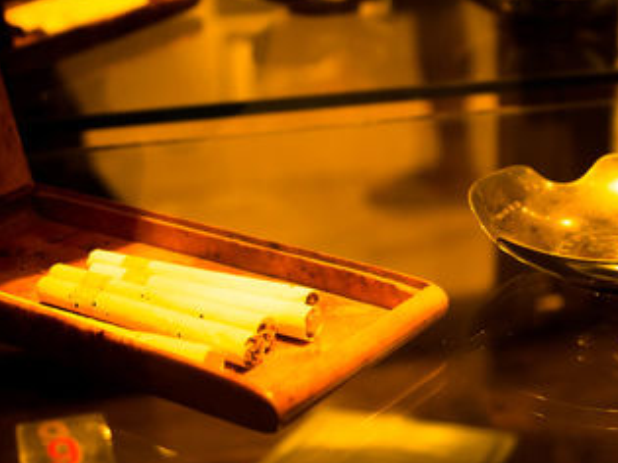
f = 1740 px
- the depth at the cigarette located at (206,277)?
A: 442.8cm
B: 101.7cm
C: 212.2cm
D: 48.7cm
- D: 48.7cm
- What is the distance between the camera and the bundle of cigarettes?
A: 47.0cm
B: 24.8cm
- A: 47.0cm
